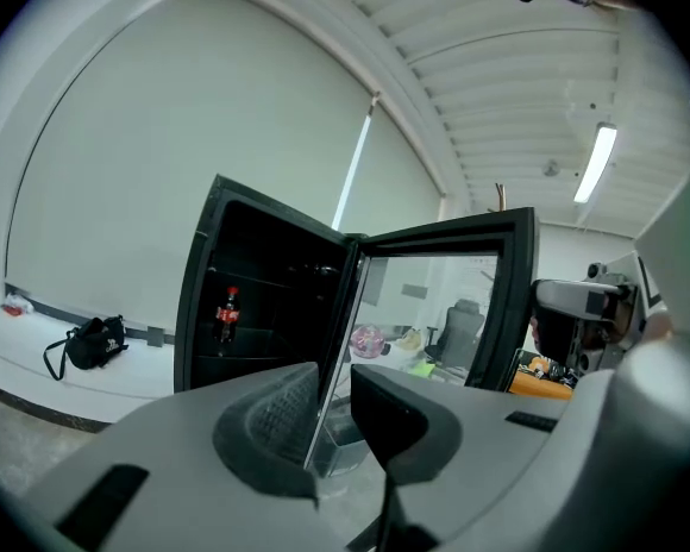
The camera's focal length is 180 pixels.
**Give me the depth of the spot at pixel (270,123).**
73.8cm

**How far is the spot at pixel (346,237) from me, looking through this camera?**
45.8cm

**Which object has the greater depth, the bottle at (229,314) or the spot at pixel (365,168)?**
the spot at pixel (365,168)

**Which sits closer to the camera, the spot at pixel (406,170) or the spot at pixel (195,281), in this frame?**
the spot at pixel (195,281)

